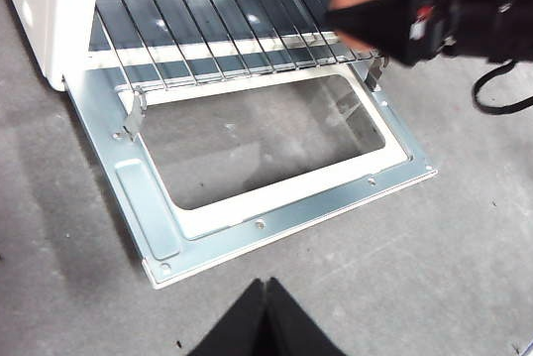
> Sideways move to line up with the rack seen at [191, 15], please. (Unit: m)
Left: 0.073 meters
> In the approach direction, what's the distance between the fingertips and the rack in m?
0.361 meters
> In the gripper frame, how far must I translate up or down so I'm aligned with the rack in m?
Up: 0.069 meters
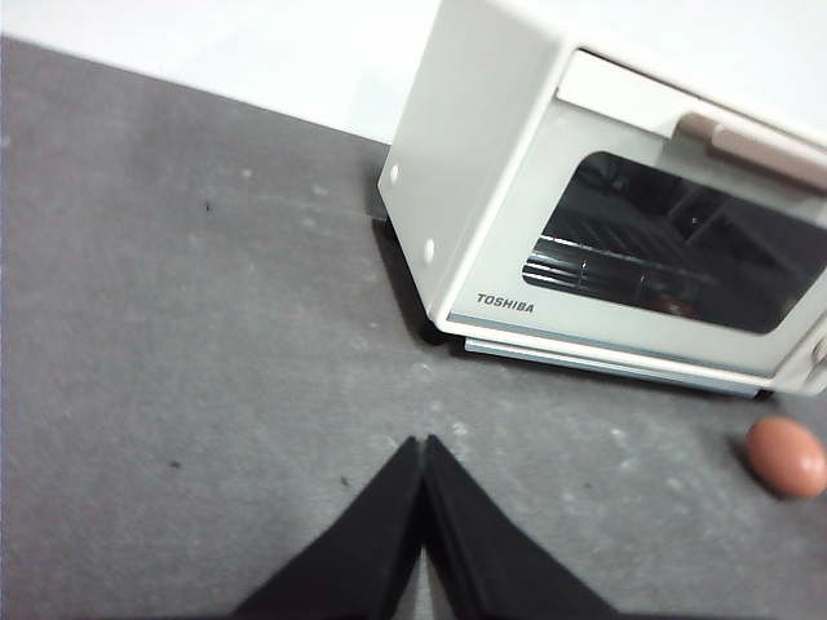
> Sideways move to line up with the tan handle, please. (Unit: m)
Right: 0.148 meters
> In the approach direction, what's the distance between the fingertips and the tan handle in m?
0.202 meters
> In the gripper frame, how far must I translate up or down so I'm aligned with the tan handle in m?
Up: 0.048 meters
